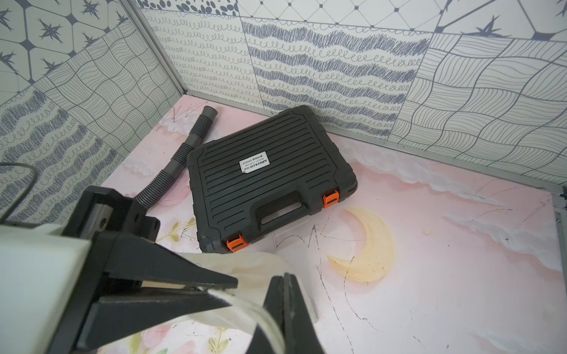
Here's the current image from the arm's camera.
the point at (450, 171) camera distance	50 centimetres
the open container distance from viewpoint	can't see any open container
black case pixel	(276, 190)
